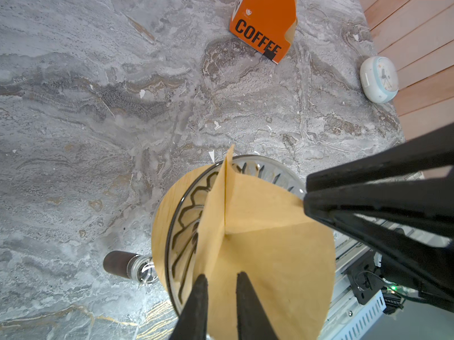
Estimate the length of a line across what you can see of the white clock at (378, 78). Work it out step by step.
True size ≈ 10.6 cm
Endpoints: (374, 56), (384, 102)
Size in the image = √((384 - 374)² + (102 - 56)²) = 47 px
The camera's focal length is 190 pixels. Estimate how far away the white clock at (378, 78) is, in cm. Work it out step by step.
Depth = focal length × true size / size in the image = 190 × 10.6 / 47 = 42.9 cm
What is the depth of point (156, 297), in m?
0.252
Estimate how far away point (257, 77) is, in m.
0.357
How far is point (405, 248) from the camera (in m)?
0.091
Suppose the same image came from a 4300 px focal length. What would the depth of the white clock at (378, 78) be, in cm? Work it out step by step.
Depth = focal length × true size / size in the image = 4300 × 10.6 / 47 = 969.8 cm
